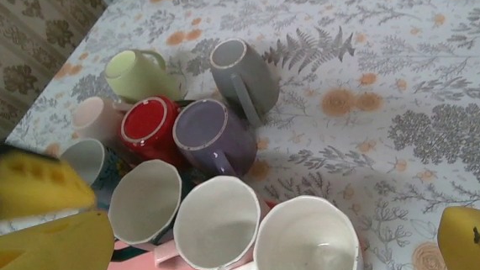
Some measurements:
Question: Along the camera's left-right direction, which way would the pale green mug at pixel (135,78) have to move to get closer to the purple mug at pixel (215,141): right or left?
Answer: Right.

Question: Hauling the pale green mug at pixel (135,78) over to the cream mug at pixel (221,214), which side of the pale green mug at pixel (135,78) is the trailing side, left or right?
Answer: Left.

Question: If you push the red mug at pixel (146,127) sideways from its left side, as seen from the camera, does it move toward the gripper or away from the gripper?
Answer: Toward the gripper.

Question: If the picture were flipped upside down, would the red mug at pixel (146,127) be below the cream mug at pixel (221,214)?
Answer: Yes.

Question: If a waterline drawn on the image rose steadily from its bottom edge, which of the purple mug at pixel (215,141) or the pale green mug at pixel (135,78) would it reach first?
Answer: The purple mug.

